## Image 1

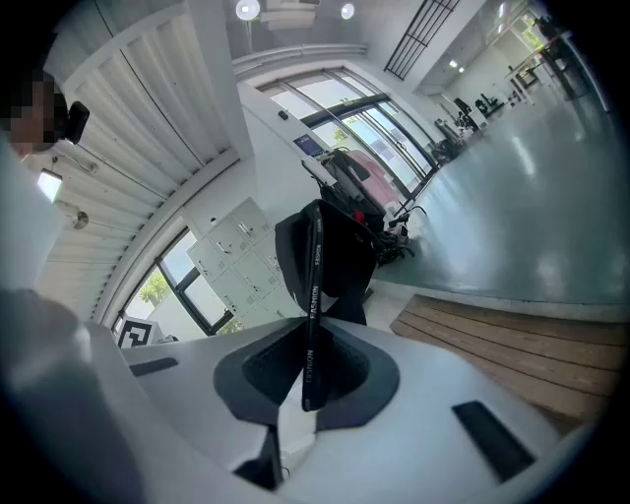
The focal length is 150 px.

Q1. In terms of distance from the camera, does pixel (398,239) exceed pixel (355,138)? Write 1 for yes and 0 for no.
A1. 0

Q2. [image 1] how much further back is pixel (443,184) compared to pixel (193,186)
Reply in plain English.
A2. It's 39 cm farther away.

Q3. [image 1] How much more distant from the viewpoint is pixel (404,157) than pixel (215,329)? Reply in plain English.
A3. That's about 84 cm.

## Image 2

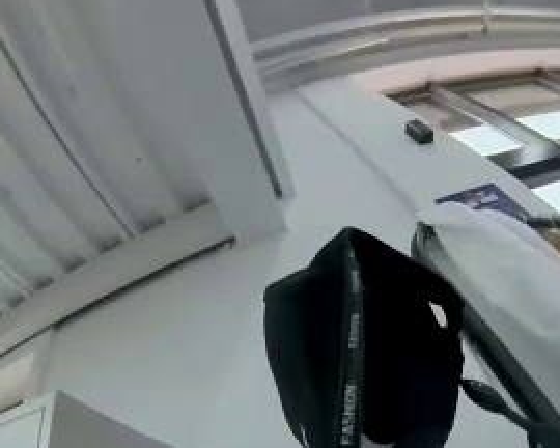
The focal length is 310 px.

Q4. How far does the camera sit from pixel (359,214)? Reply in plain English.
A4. 132 cm from the camera.

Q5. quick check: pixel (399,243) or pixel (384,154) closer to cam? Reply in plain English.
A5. Pretty sure it's pixel (399,243).

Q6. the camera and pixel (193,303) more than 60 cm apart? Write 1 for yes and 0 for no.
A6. 1

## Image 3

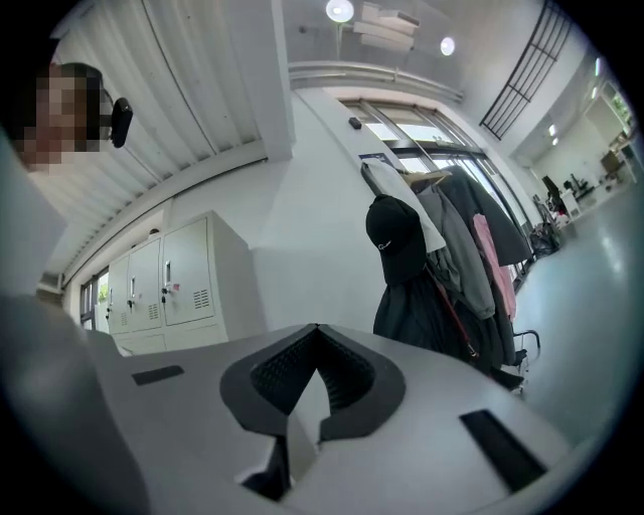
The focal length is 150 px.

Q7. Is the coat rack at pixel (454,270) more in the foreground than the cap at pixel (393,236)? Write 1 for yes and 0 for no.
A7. 0

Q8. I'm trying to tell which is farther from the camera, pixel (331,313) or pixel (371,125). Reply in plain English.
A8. Pixel (371,125) lies farther out.

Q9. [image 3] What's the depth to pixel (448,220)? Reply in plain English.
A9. About 48 cm.

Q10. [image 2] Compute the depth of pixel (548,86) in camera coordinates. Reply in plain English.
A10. Somewhere near 311 cm.

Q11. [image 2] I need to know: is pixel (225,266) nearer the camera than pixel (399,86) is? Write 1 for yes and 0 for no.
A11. 1

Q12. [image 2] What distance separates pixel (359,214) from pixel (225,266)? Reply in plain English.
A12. ~61 cm

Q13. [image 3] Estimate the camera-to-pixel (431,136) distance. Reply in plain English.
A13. Estimated at 210 cm.

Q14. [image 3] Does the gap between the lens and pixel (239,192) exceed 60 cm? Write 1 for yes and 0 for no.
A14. 1

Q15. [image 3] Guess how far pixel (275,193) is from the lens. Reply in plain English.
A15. It's roughly 117 cm from the lens.

